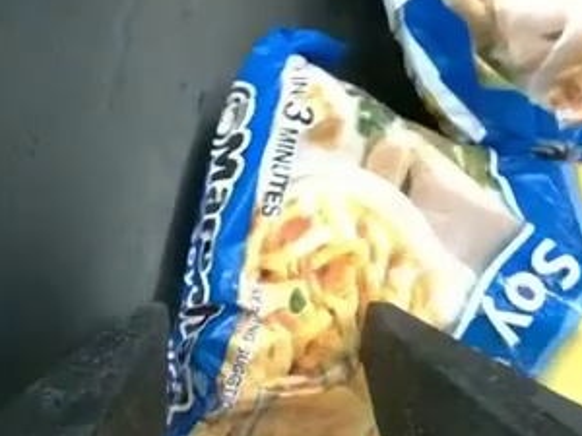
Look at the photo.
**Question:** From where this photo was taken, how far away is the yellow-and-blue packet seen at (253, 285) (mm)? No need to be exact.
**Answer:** 111

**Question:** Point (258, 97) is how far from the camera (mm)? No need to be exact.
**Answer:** 121

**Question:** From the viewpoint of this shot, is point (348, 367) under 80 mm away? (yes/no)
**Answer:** No.

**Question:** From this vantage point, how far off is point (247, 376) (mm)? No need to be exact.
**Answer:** 107

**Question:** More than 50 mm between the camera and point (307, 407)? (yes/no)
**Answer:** Yes.

